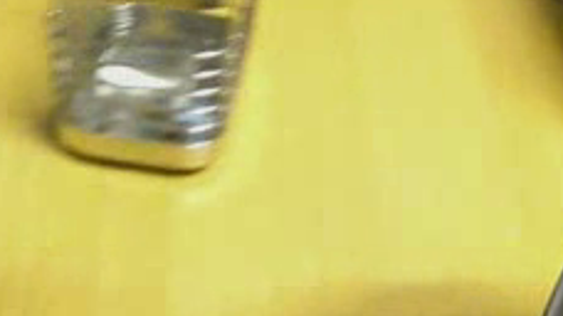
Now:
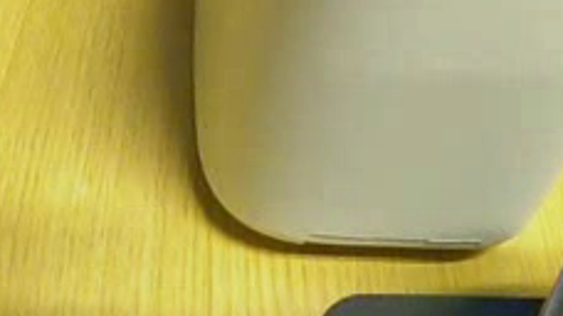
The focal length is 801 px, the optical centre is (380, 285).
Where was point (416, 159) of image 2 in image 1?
out of view
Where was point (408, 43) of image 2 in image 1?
out of view
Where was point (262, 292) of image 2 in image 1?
out of view
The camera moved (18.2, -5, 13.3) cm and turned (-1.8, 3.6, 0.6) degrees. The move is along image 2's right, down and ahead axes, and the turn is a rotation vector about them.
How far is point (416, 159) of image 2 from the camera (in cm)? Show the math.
In image 1: out of view, so can't triangulate
Depth by eye ≈ 23.8 cm
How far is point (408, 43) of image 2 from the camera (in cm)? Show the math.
In image 1: out of view, so can't triangulate
Depth by eye ≈ 19.8 cm
